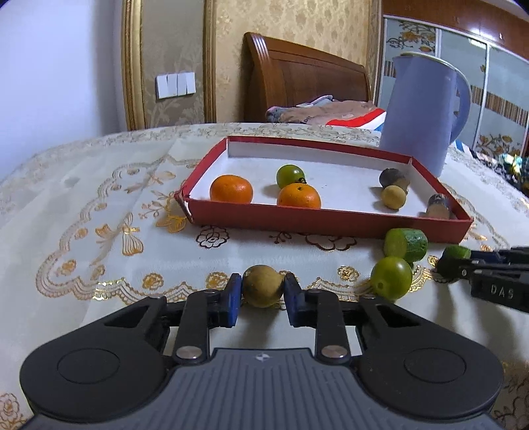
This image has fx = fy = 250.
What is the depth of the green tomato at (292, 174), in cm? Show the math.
Actual size ~ 3.3 cm
Endpoints: (276, 178), (303, 172)
Size in pixels = sqrt((303 - 276)**2 + (178 - 172)**2) = 28 px
Distance = focal length * actual size / size in pixels = 250 * 3.3 / 28 = 29.5 cm
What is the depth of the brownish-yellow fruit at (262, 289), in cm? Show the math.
Actual size ~ 2.6 cm
Endpoints: (262, 265), (262, 307)
Size in pixels = 307 - 265 = 42 px
Distance = focal length * actual size / size in pixels = 250 * 2.6 / 42 = 15.5 cm
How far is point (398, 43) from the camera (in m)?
2.401
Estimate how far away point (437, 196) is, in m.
0.252
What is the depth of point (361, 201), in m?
0.291
